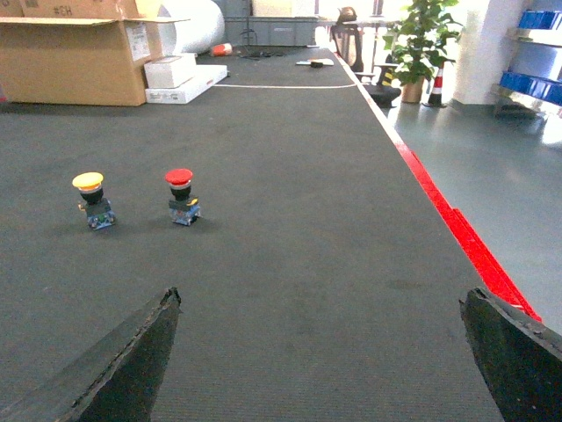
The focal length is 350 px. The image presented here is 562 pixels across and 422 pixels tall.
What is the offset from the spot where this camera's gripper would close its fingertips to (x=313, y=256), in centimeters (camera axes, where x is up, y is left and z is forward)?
(-2.9, -2.7, 37.5)

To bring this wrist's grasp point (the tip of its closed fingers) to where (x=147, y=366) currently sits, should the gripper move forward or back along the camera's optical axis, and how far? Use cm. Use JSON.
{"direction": "back", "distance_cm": 1.9}

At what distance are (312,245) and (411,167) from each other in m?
0.373

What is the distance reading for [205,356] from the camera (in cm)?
33.9

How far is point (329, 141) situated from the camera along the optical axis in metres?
0.883

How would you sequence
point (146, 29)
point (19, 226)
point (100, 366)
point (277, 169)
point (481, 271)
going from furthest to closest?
point (146, 29) → point (277, 169) → point (19, 226) → point (481, 271) → point (100, 366)

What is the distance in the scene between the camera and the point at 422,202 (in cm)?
61.5

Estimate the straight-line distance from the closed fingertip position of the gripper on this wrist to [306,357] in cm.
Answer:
26.3

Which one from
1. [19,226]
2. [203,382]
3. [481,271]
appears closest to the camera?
[203,382]

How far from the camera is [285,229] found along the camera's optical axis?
53.3 cm

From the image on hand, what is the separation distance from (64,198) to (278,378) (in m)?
0.507

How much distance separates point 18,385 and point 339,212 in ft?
1.476

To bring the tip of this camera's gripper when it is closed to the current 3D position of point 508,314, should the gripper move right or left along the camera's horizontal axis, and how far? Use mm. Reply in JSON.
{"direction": "right", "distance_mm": 48}

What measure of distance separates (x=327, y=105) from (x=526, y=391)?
1170mm

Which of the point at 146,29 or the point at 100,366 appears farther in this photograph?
the point at 146,29

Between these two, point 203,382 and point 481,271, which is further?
point 481,271

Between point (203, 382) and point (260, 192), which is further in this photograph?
point (260, 192)

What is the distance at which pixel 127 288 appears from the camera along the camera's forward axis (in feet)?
1.365

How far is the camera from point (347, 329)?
1.208 feet

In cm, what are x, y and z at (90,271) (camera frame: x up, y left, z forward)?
(-6.7, 24.8, 44.2)

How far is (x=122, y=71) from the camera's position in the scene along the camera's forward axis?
1.082 metres

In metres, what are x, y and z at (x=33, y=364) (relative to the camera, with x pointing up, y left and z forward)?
(-0.137, 0.237, 0.330)

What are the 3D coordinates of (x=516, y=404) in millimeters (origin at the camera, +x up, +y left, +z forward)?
(-43, -53, 81)

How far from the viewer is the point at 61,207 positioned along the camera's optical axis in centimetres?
57.6

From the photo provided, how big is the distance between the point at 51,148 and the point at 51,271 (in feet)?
1.686

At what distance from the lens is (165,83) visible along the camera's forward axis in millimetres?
1153

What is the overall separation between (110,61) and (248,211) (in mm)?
825
